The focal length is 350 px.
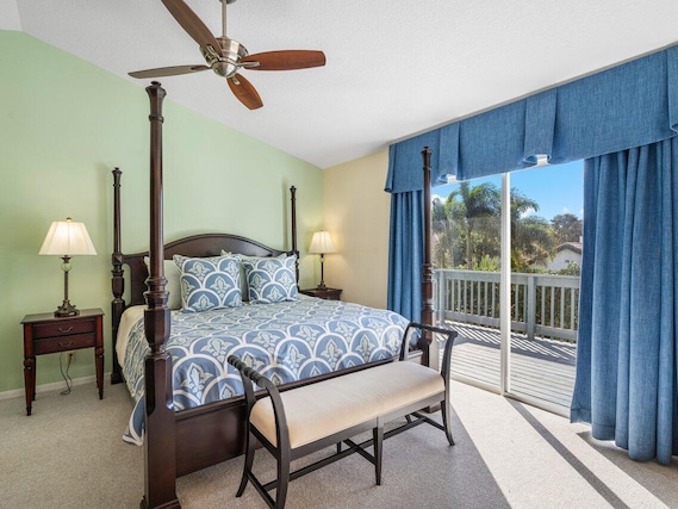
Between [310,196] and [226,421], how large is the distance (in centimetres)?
348

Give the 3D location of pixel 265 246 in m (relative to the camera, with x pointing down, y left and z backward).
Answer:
(-0.11, 0.94, -4.37)

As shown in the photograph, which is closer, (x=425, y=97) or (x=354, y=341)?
(x=354, y=341)

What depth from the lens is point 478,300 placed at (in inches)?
141

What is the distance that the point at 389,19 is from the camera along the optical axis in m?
2.18

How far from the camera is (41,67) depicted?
10.0ft

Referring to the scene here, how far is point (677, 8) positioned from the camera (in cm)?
190

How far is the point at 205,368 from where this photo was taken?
1837mm

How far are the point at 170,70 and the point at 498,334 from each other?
3472 millimetres

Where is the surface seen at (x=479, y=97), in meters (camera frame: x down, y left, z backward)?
(-1.28, -1.14, -2.89)

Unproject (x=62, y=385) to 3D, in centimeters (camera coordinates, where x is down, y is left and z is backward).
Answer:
(122, 258, -315)

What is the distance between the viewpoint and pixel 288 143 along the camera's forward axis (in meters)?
4.35

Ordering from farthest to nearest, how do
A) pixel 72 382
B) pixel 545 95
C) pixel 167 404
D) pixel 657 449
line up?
pixel 72 382 → pixel 545 95 → pixel 657 449 → pixel 167 404

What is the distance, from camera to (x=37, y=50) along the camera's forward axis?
3036 mm

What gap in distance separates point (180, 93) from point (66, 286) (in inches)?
84.8

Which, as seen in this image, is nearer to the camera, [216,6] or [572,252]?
[216,6]

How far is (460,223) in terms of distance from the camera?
12.0 ft

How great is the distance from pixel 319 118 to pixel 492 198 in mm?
1876

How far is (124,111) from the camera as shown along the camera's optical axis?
3.47 metres

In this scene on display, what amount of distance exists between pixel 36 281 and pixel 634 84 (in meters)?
4.85

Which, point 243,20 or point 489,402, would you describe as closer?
point 243,20

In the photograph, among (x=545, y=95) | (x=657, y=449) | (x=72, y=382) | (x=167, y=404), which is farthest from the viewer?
(x=72, y=382)

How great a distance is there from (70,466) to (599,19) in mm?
3961
